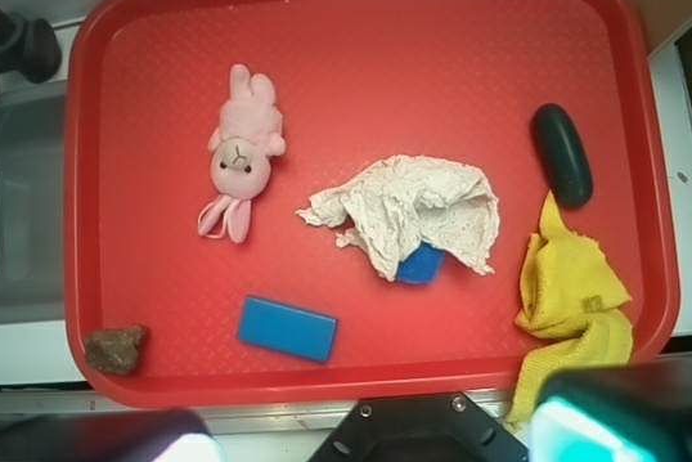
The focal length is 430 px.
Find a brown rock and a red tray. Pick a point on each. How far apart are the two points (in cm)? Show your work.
Brown rock: at (115, 348), depth ≈ 26.2 cm
Red tray: at (380, 27), depth ≈ 29.9 cm
Offset in the image plane ≈ 28.1 cm
Depth offset = 29.9 − 26.2 = 3.7 cm
Total distance = √(offset in the image plane² + depth offset²) = √(28.1² + 3.7²) = 28.3 cm
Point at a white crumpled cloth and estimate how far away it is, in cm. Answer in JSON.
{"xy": [412, 207], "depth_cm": 25.1}
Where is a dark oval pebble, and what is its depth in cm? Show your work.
Position in the image: (562, 153)
Edge pixels: (544, 104), (580, 206)
Apparent size = √((580 − 544)² + (206 − 104)²) = 108 px
Actual size ≈ 7.3 cm
Depth = focal length × actual size ÷ apparent size = 430 × 7.3 ÷ 108 = 29.1 cm
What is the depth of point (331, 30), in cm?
29.8
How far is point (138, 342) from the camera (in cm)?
27.0
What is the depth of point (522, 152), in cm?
29.5
